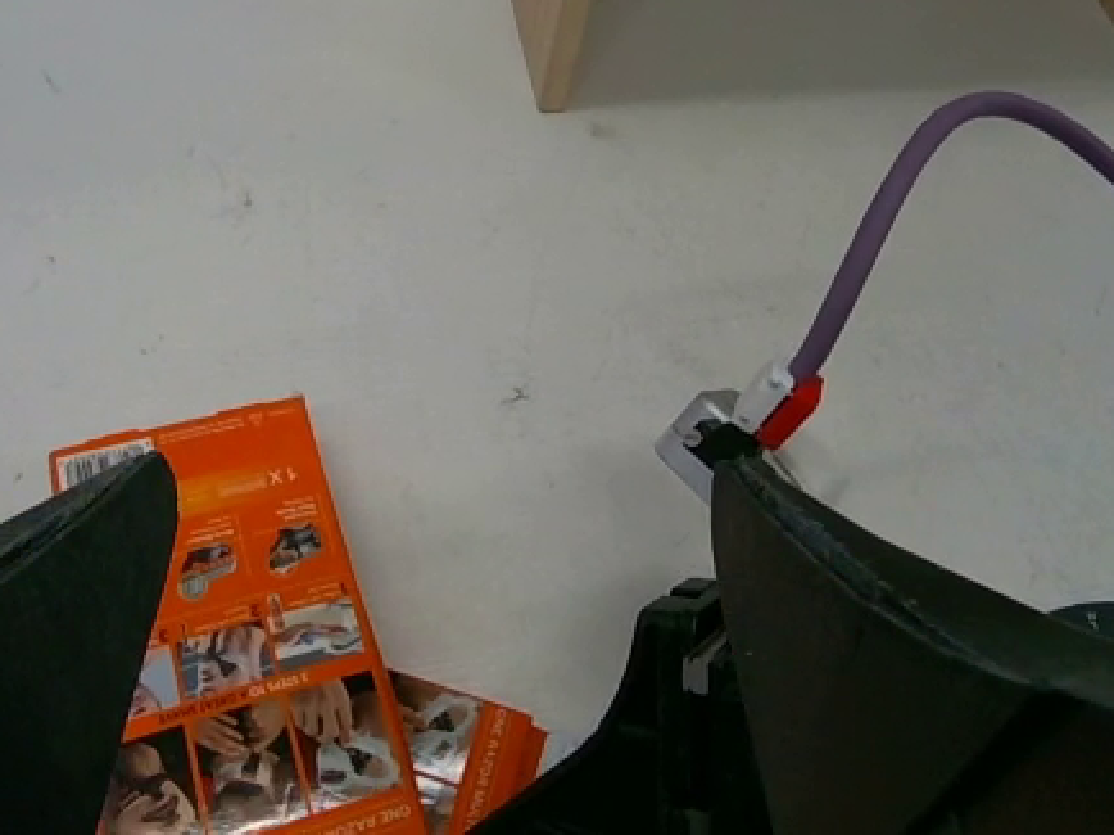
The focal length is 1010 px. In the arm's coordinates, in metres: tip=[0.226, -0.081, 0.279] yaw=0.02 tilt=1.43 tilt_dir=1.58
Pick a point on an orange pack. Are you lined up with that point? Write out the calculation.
Orange pack: at (260, 833)
Going straight down, the gripper lands at: (406, 751)
Error right in the picture ≈ -0.045 m
Error up in the picture ≈ -0.026 m
Picture right, in the arm's axes = (cos(yaw), sin(yaw)) = (cos(0.02), sin(0.02)) = (1.000, 0.020)
Picture up, in the arm's axes = (-sin(yaw), cos(yaw)) = (-0.020, 1.000)
Move = error right × picture right + error up × picture up = -0.045 × (1.000, 0.020) + (-0.026) × (-0.020, 1.000) = (-0.044, -0.027) m
Goal = tip + move = (0.226, -0.081) + (-0.044, -0.027) = (0.182, -0.108) m
Length of the move = √((-0.044)² + (-0.027)²) = 0.052 m
Lined up (within 0.02 m)? 0.052 ≥ 0.02, so no
